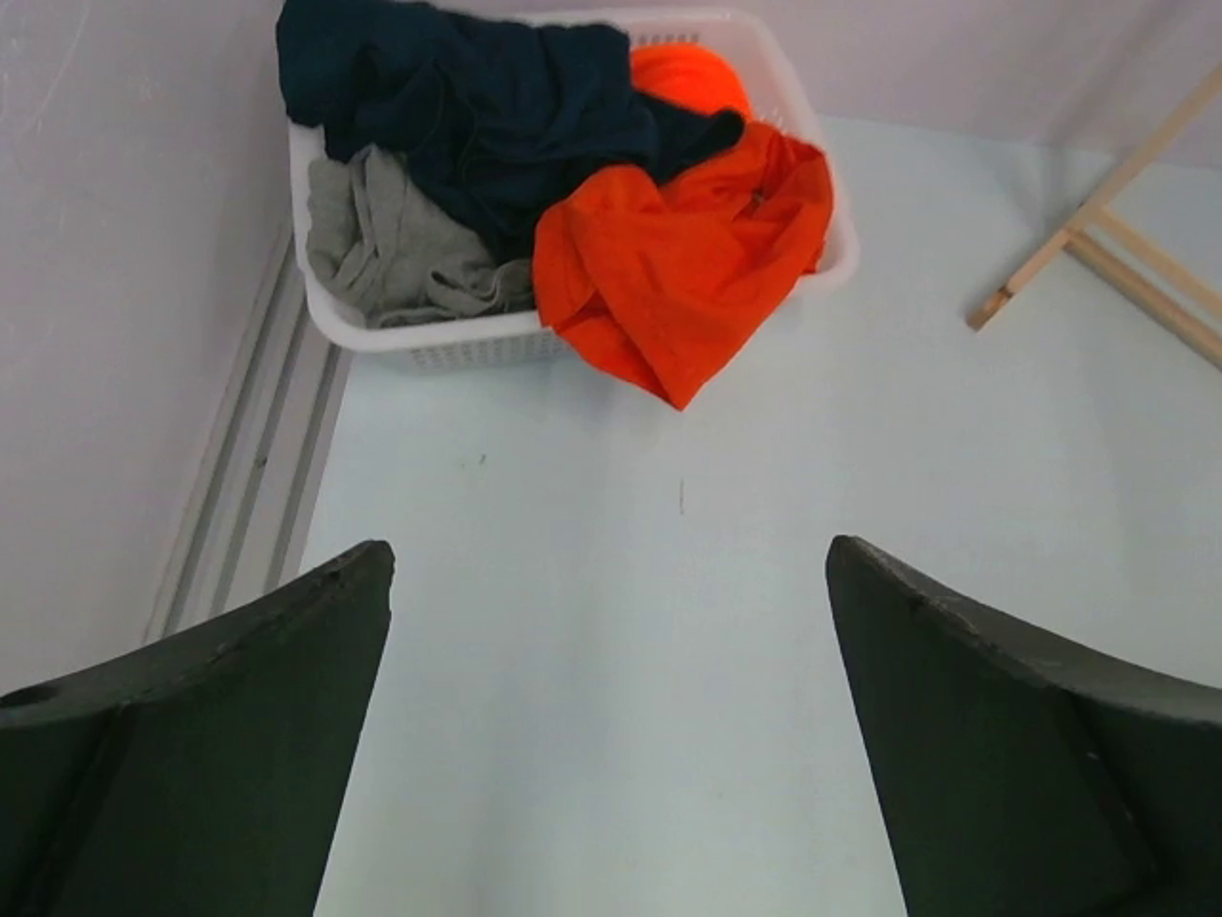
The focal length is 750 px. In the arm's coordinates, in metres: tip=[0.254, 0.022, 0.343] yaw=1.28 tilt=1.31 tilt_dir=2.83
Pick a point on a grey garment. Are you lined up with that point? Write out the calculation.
Grey garment: at (394, 237)
Going straight down, the gripper lands at: (573, 719)
Gap right in the image ~ -0.111 m
Gap up in the image ~ 0.254 m
Image right, in the arm's axes = (cos(yaw), sin(yaw)) = (cos(1.28), sin(1.28)) = (0.287, 0.958)
Image up, in the arm's axes = (-sin(yaw), cos(yaw)) = (-0.958, 0.287)
Move = gap right * image right + gap up * image up = -0.111 * (0.287, 0.958) + 0.254 * (-0.958, 0.287) = (-0.275, -0.033) m
Goal = tip + move = (0.254, 0.022) + (-0.275, -0.033) = (-0.021, -0.011) m
Distance to move = sqrt((-0.275)**2 + (-0.033)**2) = 0.277 m
Lined up (within 0.02 m)? 0.277 >= 0.02, so no
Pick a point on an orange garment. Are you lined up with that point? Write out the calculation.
Orange garment: at (671, 258)
Going straight down, the gripper lands at: (573, 719)
Gap right in the image ~ 0.045 m
Gap up in the image ~ 0.216 m
Image right, in the arm's axes = (cos(yaw), sin(yaw)) = (cos(1.28), sin(1.28)) = (0.287, 0.958)
Image up, in the arm's axes = (-sin(yaw), cos(yaw)) = (-0.958, 0.287)
Move = gap right * image right + gap up * image up = 0.045 * (0.287, 0.958) + 0.216 * (-0.958, 0.287) = (-0.194, 0.105) m
Goal = tip + move = (0.254, 0.022) + (-0.194, 0.105) = (0.060, 0.127) m
Distance to move = sqrt((-0.194)**2 + 0.105**2) = 0.221 m
Lined up (within 0.02 m)? 0.221 >= 0.02, so no
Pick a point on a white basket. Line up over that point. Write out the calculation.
White basket: at (438, 339)
Going straight down, the gripper lands at: (573, 719)
Gap right in the image ~ -0.083 m
Gap up in the image ~ 0.197 m
Image right, in the arm's axes = (cos(yaw), sin(yaw)) = (cos(1.28), sin(1.28)) = (0.287, 0.958)
Image up, in the arm's axes = (-sin(yaw), cos(yaw)) = (-0.958, 0.287)
Move = gap right * image right + gap up * image up = -0.083 * (0.287, 0.958) + 0.197 * (-0.958, 0.287) = (-0.213, -0.023) m
Goal = tip + move = (0.254, 0.022) + (-0.213, -0.023) = (0.041, -0.001) m
Distance to move = sqrt((-0.213)**2 + (-0.023)**2) = 0.214 m
Lined up before the move (within 0.02 m)? 0.214 >= 0.02, so no
